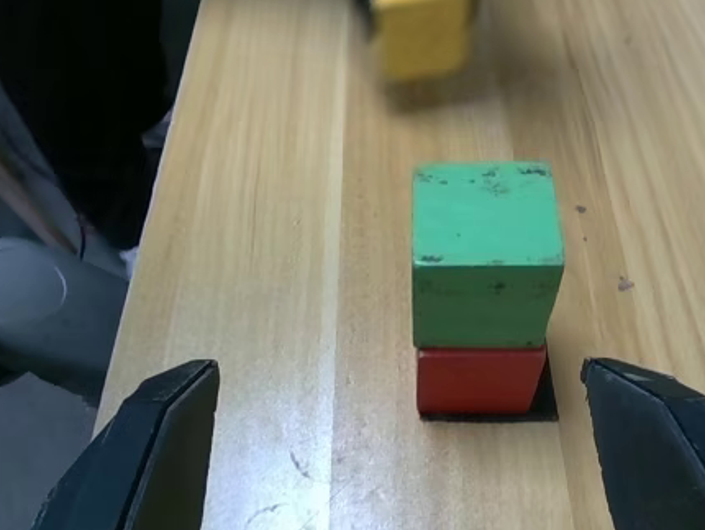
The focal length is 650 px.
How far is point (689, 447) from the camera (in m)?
0.087
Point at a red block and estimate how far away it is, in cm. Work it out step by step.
Position in the image: (458, 381)
Opposite edges: (417, 380), (538, 380)
Apparent size = 538 - 417 = 121 px
Actual size ≈ 4.0 cm
Distance = focal length · actual size / apparent size = 650 · 4.0 / 121 = 21.5 cm
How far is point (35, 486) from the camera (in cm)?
102.0
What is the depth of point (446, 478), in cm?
22.0
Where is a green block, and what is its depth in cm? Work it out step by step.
Position in the image: (486, 230)
Opposite edges: (488, 164), (488, 347)
Apparent size = 347 - 164 = 183 px
Actual size ≈ 5.3 cm
Distance = focal length · actual size / apparent size = 650 · 5.3 / 183 = 18.8 cm
